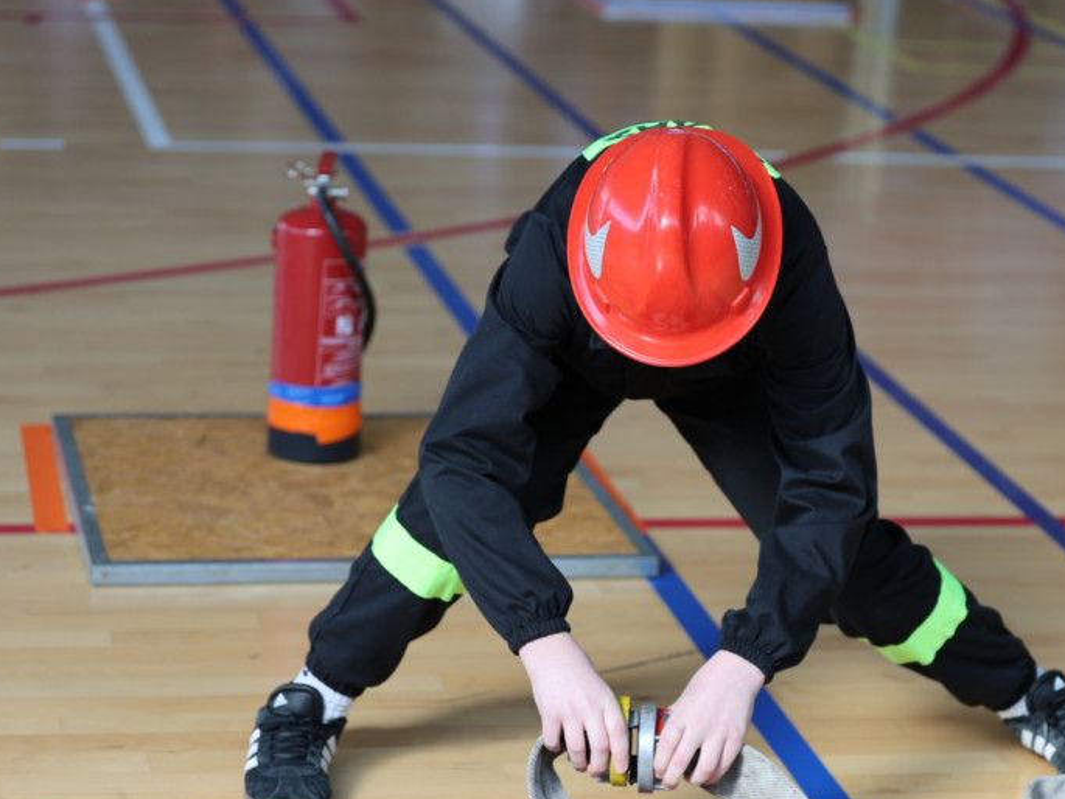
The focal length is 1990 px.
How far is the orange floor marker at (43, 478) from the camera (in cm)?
462.9
